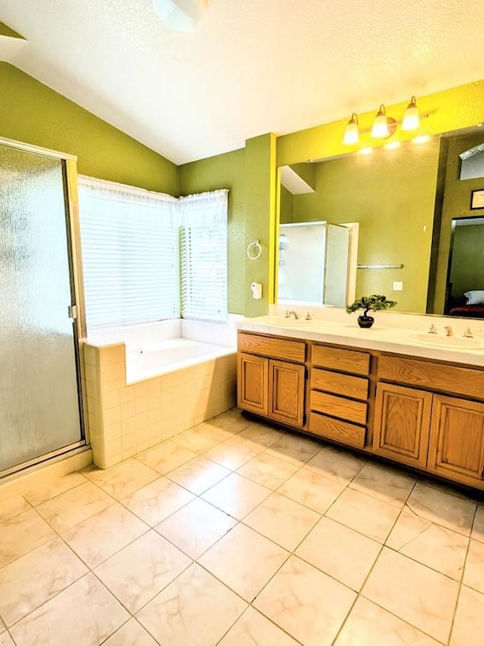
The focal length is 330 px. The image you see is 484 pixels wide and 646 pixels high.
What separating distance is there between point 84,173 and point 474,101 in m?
2.93

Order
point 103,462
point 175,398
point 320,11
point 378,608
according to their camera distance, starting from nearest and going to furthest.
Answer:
point 378,608 < point 320,11 < point 103,462 < point 175,398

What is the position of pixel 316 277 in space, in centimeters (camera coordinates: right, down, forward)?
(64, -40, 286)

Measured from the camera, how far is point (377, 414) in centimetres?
213

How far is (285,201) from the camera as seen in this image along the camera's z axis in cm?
295

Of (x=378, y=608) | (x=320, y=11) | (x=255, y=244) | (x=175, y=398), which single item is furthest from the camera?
(x=255, y=244)

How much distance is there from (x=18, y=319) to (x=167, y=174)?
238 centimetres

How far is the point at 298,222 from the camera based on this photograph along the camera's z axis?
2901mm

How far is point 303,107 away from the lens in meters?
2.49

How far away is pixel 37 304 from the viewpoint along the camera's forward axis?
1.97 meters

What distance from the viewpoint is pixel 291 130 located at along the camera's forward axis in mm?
2791

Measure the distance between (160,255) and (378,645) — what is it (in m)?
3.38

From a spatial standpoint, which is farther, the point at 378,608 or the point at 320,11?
the point at 320,11

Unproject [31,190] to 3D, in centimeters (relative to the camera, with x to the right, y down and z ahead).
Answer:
(-119, -75, 189)

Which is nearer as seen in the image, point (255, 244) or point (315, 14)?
point (315, 14)

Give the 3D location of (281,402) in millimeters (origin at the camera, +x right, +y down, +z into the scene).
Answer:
(313, 618, 2607)

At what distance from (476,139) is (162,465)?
293 cm

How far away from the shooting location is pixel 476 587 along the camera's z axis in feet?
4.50

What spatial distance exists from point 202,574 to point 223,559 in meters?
0.11

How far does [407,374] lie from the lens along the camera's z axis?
78.5 inches

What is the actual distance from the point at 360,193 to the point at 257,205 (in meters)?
0.91

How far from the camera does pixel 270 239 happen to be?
9.79 feet

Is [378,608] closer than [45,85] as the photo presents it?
Yes
